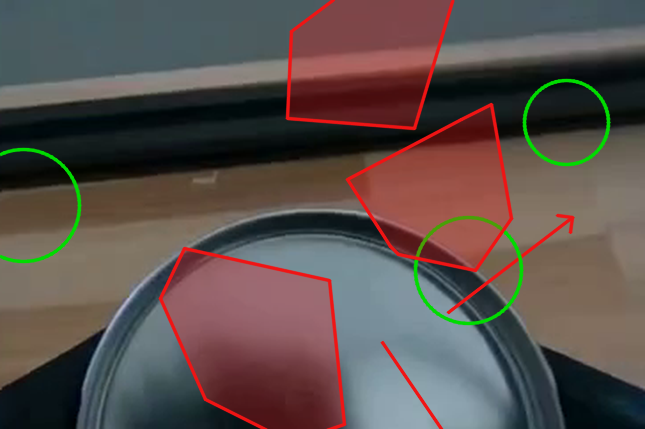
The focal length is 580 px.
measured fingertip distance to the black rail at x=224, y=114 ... 0.11 meters.
